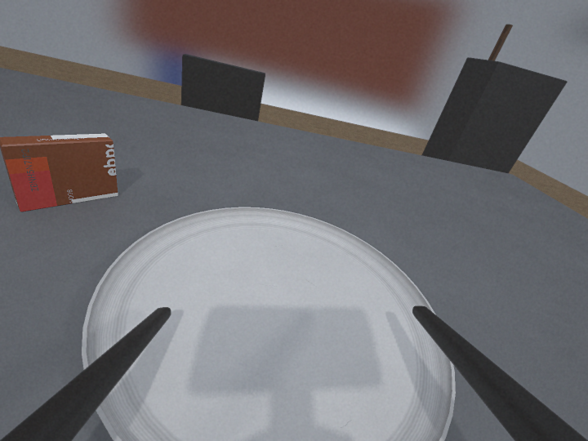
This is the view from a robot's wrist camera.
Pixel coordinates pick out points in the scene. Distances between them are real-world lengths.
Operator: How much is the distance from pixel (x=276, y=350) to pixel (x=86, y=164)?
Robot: around 6.6 inches
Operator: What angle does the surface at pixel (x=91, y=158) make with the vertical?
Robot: around 0°
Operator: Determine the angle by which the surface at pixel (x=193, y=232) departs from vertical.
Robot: around 69°
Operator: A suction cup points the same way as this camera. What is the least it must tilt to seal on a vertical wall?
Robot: around 31°
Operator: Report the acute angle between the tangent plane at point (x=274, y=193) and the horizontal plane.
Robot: around 0°
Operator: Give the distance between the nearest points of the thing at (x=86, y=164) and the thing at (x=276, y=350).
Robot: around 2.4 inches
